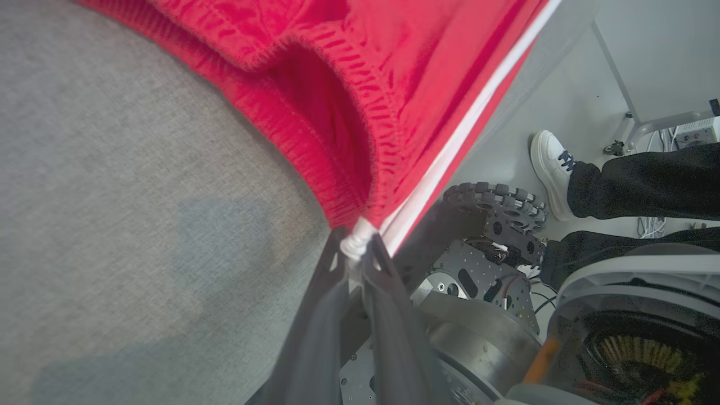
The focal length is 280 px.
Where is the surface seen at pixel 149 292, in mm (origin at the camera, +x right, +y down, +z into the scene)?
(-80, 37, 104)

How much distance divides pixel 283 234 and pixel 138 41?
95 millimetres

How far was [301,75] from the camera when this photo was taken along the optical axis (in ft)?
0.368

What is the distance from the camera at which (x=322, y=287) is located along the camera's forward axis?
7.4 centimetres

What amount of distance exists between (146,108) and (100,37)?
0.029 meters

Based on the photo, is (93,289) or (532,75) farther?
(532,75)

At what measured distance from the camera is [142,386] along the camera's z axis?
10.5 centimetres

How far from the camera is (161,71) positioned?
0.341ft

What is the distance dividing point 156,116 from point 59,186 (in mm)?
39

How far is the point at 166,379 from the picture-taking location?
0.109m

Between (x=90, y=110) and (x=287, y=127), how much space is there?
6.9 centimetres

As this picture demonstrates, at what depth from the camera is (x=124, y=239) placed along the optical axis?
0.327 feet

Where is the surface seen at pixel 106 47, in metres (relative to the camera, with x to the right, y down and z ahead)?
(-0.091, -0.054, 0.095)

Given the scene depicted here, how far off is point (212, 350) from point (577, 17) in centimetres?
40.3

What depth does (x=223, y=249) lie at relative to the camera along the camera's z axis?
117 millimetres

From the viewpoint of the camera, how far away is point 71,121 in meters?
0.091

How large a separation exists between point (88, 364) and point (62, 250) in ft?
0.141

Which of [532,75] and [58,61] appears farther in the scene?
[532,75]

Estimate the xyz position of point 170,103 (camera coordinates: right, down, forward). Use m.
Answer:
(-0.072, -0.036, 0.106)

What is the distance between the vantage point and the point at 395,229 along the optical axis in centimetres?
10.8

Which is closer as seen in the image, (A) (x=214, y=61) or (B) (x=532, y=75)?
(A) (x=214, y=61)
